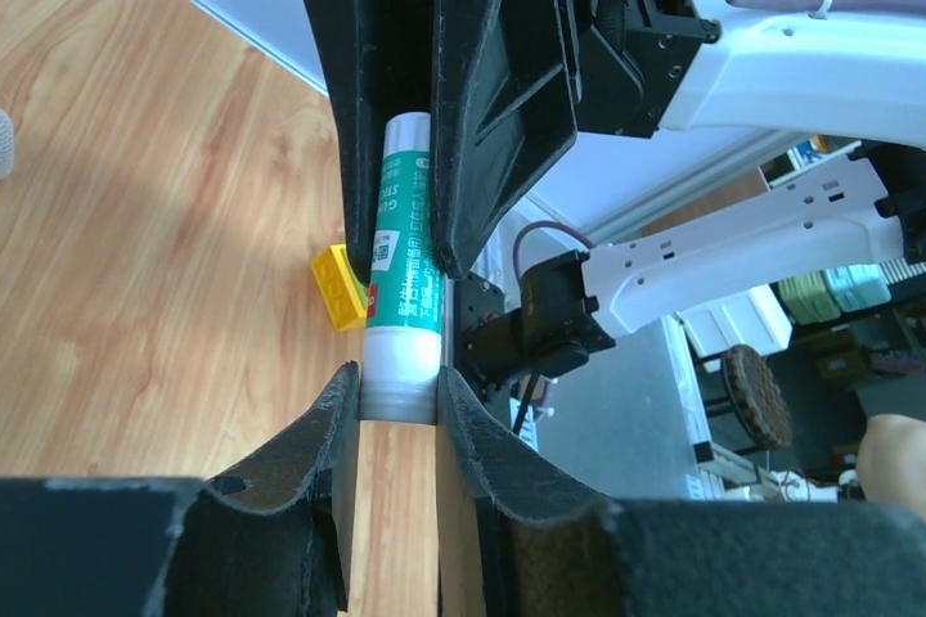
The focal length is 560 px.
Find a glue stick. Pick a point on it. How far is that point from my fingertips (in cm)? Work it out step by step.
Where the fingertips would meet: at (399, 379), depth ≈ 14.9 cm
Glue stick: at (400, 369), depth ≈ 13.1 cm
Forward = object depth − fingertip depth = 13.1 − 14.9 = -1.8 cm
Right of the fingertips ≈ 0.0 cm
Down from the fingertips ≈ -0.4 cm
Total distance = √(forward² + right² + down²) = √((-1.8)² + 0.0² + (-0.4)²) = 1.8 cm
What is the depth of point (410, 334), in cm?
13.3
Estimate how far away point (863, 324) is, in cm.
431.1
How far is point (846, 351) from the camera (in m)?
4.298
